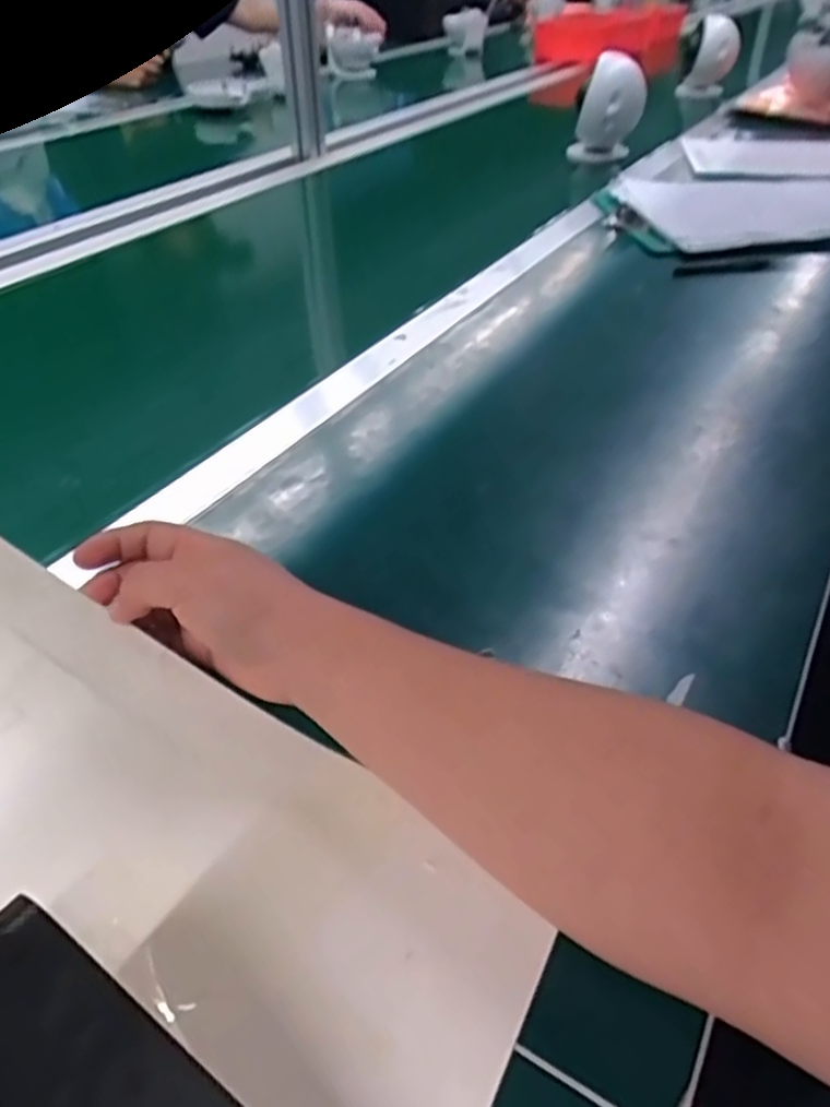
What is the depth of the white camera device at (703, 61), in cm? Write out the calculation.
Endpoints: (708, 13), (708, 99)
Real size ≈ 16.5 cm
Apparent size = 99 - 13 = 86 px
Focal length ≈ 750 px
Depth = focal length · real size / apparent size = 750 · 16.5 / 86 = 143.9 cm
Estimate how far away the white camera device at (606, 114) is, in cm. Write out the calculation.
Endpoints: (624, 52), (591, 164)
Real size ≈ 17.0 cm
Apparent size = √((624 - 591)² + (164 - 52)²) = 117 px
Depth = focal length · real size / apparent size = 750 · 17.0 / 117 = 109.0 cm
